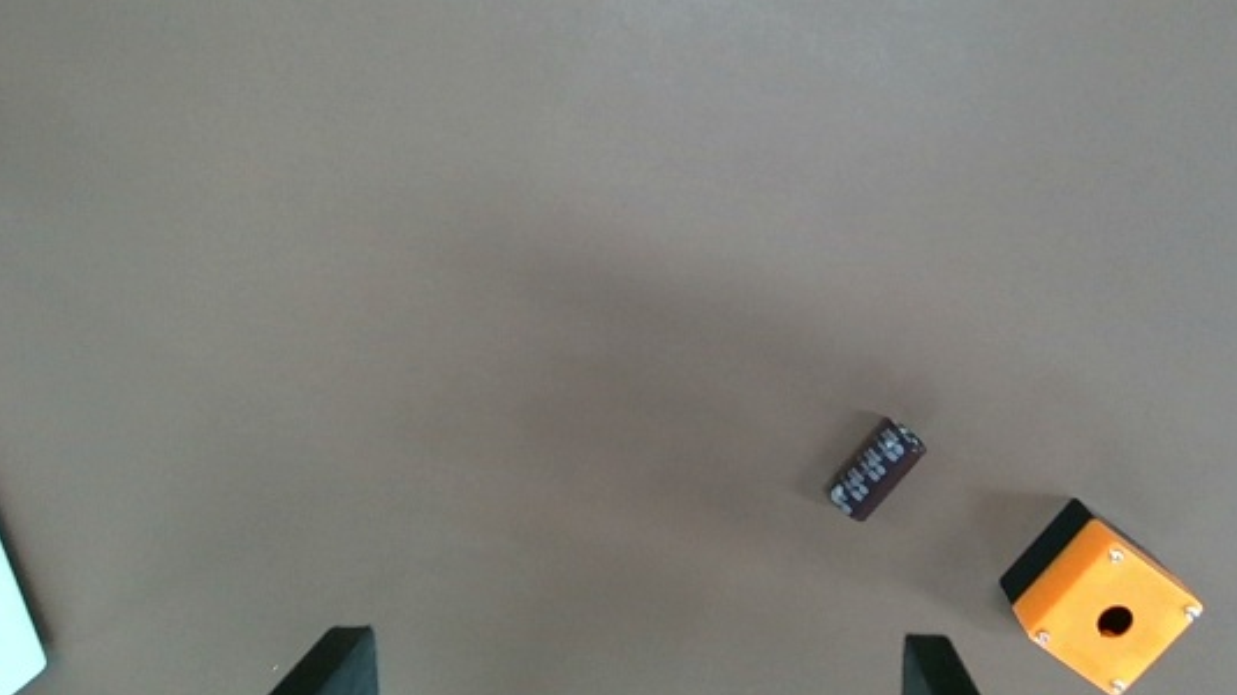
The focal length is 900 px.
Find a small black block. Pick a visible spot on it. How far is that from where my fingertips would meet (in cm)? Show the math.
Where the fingertips would meet: at (648, 656), depth ~ 16.4 cm
Small black block: at (876, 469), depth ~ 54.2 cm
Forward = object depth - fingertip depth = 54.2 - 16.4 = 37.8 cm
Right of the fingertips ~ 11.3 cm
Down from the fingertips ~ 2.4 cm
Distance = sqrt(forward**2 + right**2 + down**2) = sqrt(37.8**2 + 11.3**2 + 2.4**2) = 39.5 cm
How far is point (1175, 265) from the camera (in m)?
0.53
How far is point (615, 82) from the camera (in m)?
0.51
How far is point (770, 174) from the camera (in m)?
0.52
